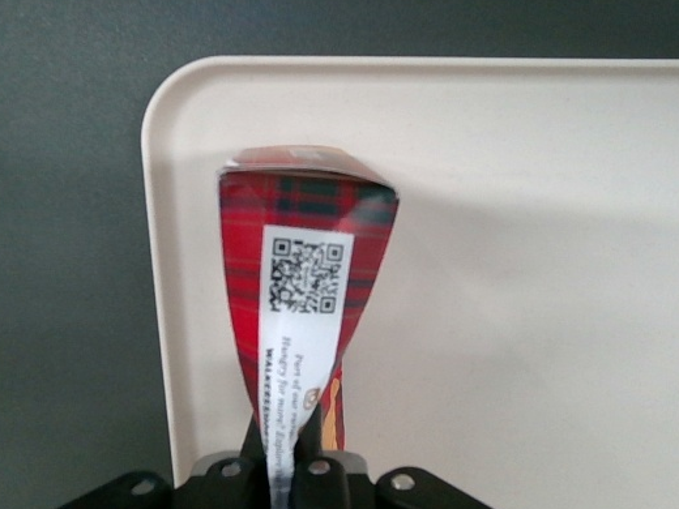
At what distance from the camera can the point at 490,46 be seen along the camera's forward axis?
22.1cm

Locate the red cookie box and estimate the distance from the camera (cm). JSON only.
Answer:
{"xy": [307, 268], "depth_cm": 11.4}

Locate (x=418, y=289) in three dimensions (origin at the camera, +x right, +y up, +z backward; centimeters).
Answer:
(3.7, -1.6, -24.1)

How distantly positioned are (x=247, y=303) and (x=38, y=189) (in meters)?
0.149

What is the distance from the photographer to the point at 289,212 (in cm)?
11.3

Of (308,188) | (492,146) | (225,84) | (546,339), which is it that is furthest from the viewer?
(546,339)

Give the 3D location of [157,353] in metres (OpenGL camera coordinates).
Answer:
(-0.086, -0.047, -0.235)

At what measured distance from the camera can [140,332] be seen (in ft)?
0.760

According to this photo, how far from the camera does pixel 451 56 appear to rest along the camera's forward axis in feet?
0.722

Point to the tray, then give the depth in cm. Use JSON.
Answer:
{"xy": [528, 268], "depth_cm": 24.5}

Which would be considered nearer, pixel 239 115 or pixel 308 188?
pixel 308 188

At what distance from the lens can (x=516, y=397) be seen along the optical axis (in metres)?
0.260

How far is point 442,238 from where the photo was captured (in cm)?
23.7

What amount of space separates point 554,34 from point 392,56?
72 millimetres

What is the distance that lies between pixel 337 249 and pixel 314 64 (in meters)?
0.123

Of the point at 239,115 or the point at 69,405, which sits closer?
the point at 239,115

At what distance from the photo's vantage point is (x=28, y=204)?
0.213 m

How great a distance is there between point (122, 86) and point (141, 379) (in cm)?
13.3

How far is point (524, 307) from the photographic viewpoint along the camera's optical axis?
249mm
